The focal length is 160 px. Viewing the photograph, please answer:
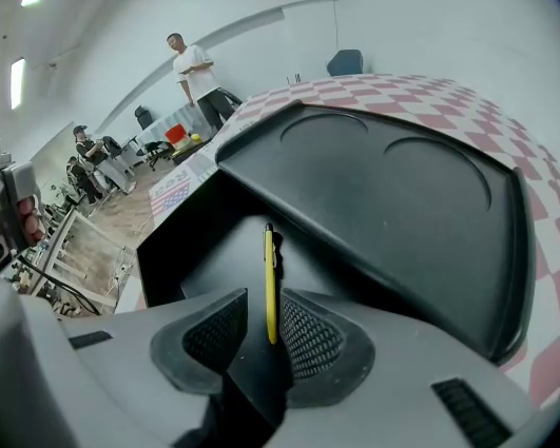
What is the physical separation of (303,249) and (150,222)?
6.735ft

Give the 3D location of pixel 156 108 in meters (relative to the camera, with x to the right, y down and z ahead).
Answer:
(-2.231, -2.104, 1.957)

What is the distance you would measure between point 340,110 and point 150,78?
3399mm

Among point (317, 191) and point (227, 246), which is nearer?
point (317, 191)

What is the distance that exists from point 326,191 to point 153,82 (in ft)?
11.311

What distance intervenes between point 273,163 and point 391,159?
91mm

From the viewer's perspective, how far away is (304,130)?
14.5 centimetres

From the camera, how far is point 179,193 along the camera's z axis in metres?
0.205

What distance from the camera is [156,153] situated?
257.9 cm

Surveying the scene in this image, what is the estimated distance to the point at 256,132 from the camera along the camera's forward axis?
154 millimetres

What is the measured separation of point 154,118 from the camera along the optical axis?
212.5cm

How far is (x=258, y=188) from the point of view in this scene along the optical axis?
0.115m

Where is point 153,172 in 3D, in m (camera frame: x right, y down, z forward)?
(-2.432, -0.968, 2.417)

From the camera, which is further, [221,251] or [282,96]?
[282,96]

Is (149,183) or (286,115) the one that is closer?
(286,115)

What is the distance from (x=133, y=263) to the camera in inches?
48.78

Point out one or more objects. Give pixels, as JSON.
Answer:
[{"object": "pen", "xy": [269, 280]}]

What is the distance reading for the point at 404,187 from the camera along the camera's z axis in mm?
89
